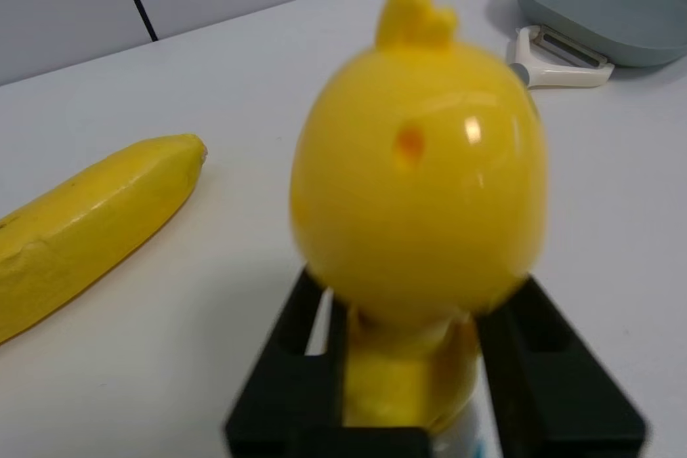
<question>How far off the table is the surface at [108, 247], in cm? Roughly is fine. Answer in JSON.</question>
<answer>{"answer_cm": 2}</answer>
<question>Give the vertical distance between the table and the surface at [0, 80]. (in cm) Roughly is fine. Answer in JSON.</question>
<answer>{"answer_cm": 0}</answer>
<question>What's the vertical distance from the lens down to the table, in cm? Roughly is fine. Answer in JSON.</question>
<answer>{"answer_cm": 16}</answer>
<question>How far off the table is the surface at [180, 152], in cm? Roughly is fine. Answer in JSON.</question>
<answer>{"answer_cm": 3}</answer>
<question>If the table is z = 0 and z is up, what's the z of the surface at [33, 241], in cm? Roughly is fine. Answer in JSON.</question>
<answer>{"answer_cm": 4}</answer>
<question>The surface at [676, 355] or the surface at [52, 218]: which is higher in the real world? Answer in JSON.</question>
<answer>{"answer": "surface at [52, 218]"}</answer>
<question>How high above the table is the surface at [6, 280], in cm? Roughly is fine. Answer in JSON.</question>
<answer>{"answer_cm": 3}</answer>
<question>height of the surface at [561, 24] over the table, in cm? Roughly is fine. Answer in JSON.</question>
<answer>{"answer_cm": 2}</answer>
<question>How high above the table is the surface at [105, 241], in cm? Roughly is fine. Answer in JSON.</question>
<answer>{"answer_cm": 2}</answer>
